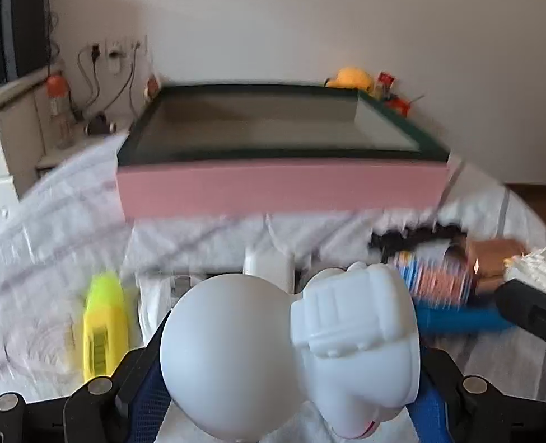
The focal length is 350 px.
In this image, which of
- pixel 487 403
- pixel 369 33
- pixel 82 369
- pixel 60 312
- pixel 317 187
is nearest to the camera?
pixel 487 403

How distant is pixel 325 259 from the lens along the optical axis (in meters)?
0.240

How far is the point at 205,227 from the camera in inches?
10.34

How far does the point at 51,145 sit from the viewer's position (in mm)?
1032

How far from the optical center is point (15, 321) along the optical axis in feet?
0.548

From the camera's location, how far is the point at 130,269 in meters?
0.218

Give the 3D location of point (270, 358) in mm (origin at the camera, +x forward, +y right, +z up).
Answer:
(73, -1, -31)

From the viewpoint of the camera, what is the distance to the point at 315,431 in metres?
0.136

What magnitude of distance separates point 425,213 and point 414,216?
1.4cm

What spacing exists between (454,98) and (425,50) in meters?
0.314

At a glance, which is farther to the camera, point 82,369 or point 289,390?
point 82,369

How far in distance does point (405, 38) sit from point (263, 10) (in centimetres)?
63.0

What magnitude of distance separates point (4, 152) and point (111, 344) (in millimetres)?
965

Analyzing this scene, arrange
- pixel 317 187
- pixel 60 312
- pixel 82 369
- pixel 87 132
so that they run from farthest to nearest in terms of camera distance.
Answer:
pixel 87 132 → pixel 317 187 → pixel 60 312 → pixel 82 369

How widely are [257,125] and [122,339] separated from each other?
35.2 centimetres

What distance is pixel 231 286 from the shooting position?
0.276 feet

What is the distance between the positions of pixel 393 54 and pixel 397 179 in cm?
132.1

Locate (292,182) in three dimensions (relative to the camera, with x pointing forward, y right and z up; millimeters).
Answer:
(265, 15, 30)

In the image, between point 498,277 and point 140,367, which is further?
point 498,277

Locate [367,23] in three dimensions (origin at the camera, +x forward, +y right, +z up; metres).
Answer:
(1.225, 0.385, 0.825)

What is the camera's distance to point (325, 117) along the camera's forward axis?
466 millimetres

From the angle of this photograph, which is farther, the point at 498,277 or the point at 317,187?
the point at 317,187

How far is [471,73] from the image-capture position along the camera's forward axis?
1.406 m
